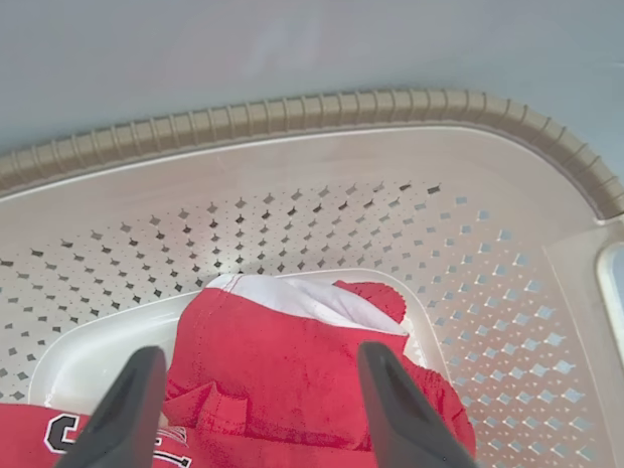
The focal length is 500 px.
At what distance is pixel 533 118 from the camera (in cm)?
18.4

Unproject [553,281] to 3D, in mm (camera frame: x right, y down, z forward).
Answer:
(94, 20, 205)

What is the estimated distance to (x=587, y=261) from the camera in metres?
0.190

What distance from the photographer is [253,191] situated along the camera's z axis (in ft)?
0.668

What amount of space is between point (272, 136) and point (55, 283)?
123 millimetres

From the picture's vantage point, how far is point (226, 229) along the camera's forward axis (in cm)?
22.7

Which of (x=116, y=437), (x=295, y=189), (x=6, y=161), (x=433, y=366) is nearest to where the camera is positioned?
(x=116, y=437)

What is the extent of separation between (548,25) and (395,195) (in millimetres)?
82

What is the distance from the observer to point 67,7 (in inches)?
4.25

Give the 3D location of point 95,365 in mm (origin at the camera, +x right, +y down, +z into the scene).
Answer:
(-121, 75, 259)

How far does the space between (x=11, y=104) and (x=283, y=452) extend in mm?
164

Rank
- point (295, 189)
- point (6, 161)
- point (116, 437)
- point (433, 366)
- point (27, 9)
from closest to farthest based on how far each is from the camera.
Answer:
point (116, 437) → point (27, 9) → point (6, 161) → point (295, 189) → point (433, 366)

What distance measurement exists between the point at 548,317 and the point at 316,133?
0.122m

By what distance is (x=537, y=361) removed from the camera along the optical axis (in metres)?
0.219

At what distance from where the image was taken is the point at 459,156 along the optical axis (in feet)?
0.653

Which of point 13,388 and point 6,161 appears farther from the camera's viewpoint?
point 13,388

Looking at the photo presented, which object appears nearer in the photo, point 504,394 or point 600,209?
point 600,209

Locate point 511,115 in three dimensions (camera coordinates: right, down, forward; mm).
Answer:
(69, -41, 184)

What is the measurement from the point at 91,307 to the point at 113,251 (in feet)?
0.184

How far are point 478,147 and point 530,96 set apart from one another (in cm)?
5.3

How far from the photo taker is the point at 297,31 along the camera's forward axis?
14.1cm

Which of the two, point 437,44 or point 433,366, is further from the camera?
point 433,366

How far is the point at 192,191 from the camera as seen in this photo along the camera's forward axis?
7.53 inches
